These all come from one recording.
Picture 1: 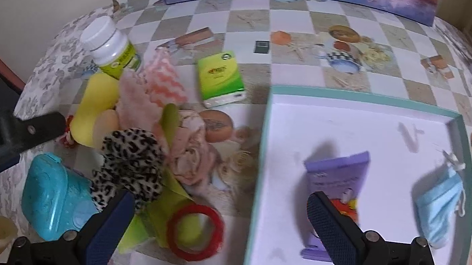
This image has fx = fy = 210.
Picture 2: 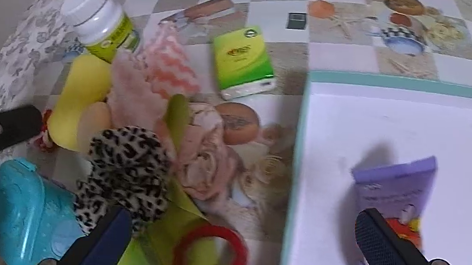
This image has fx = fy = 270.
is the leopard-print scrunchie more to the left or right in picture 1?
left
